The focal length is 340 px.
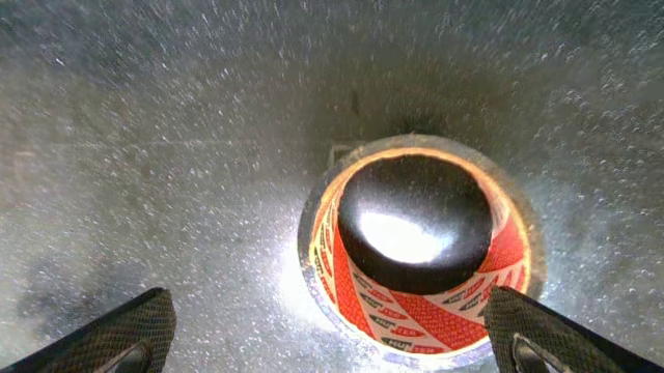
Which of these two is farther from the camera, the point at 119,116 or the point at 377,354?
the point at 119,116

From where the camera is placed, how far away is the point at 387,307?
15.8cm

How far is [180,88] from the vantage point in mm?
195

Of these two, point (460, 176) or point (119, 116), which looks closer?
point (460, 176)

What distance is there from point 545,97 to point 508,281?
0.275 feet

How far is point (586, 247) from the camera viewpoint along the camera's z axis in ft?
0.512

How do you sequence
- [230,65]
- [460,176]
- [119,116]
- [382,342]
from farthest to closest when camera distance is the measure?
[119,116] → [230,65] → [460,176] → [382,342]

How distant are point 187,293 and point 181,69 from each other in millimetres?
136

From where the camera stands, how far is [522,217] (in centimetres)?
11.5

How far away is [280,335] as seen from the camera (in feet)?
0.661

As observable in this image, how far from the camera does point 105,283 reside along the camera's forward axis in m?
0.229

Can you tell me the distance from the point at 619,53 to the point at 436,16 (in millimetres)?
78

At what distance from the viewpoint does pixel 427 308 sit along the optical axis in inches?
6.33

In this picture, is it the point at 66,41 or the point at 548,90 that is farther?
the point at 66,41

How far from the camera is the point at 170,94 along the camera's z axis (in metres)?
0.197

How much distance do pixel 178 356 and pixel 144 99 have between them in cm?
16.6

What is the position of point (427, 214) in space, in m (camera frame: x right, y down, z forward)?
(0.049, 0.013, 0.171)

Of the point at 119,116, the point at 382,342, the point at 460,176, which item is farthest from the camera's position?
the point at 119,116

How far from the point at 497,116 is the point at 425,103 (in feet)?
0.109

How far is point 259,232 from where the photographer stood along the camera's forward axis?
0.641ft

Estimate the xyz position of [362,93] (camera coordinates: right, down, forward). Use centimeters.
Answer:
(1.6, -4.8, 17.0)

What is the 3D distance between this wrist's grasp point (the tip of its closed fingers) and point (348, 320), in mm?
46

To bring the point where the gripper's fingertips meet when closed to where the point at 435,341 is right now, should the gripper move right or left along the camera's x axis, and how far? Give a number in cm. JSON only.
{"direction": "right", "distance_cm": 4.2}

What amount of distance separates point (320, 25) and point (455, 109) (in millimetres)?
79

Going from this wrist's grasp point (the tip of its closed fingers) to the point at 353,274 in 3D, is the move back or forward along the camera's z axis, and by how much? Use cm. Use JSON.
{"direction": "forward", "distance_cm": 7.1}

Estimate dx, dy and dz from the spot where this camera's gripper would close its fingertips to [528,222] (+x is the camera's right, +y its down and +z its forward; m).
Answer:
(0.067, -0.019, 0.016)

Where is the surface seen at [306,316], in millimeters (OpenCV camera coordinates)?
(-14, 73, 196)
